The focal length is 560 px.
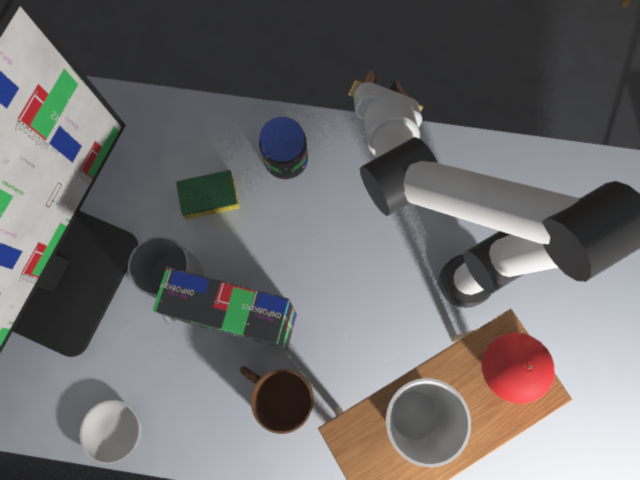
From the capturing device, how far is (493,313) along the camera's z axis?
0.90 metres

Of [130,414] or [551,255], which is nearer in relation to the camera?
[551,255]

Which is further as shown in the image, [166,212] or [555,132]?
[555,132]

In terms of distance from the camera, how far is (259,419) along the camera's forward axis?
799 mm

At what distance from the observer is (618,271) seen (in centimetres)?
91.1

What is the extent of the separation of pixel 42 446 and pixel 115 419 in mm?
118

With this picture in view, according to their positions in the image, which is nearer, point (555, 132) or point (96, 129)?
point (96, 129)

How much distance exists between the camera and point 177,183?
0.92 metres

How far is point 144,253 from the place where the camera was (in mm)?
852

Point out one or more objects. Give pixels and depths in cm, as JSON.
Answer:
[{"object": "mug", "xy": [280, 399], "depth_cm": 86.6}, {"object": "cup", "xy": [428, 422], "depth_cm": 63.6}]

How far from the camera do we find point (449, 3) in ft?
6.50

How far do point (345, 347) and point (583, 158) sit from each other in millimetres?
522

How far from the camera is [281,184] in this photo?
37.45 inches

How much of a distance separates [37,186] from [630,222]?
692 mm

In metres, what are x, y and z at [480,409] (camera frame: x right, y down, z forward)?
(0.186, 0.196, 0.643)

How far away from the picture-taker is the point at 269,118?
98.0 centimetres

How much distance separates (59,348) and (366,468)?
536mm

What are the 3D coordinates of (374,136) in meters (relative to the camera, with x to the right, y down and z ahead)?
(0.065, -0.124, 0.668)
